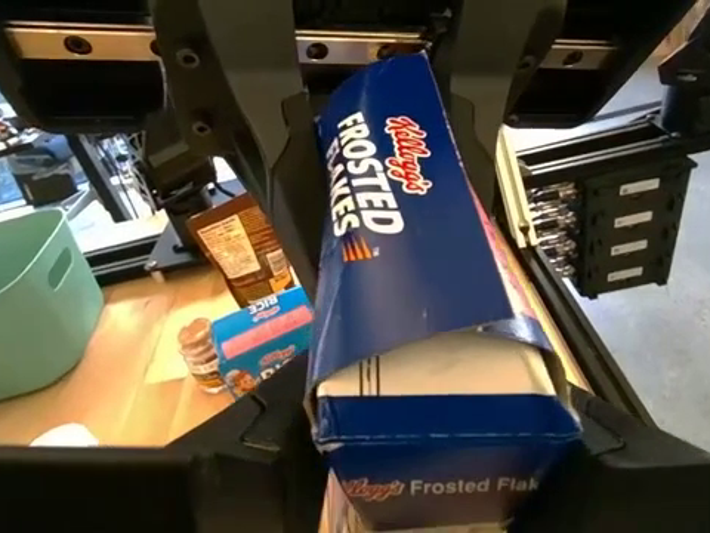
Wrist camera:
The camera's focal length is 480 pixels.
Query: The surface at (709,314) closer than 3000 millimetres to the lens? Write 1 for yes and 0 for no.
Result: 1
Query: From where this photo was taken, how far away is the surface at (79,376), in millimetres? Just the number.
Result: 490
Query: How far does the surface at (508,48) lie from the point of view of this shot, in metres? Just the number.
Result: 0.122
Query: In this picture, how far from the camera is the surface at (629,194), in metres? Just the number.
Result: 0.571
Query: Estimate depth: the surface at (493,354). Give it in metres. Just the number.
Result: 0.064
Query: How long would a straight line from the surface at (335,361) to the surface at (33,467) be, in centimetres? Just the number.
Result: 3.7
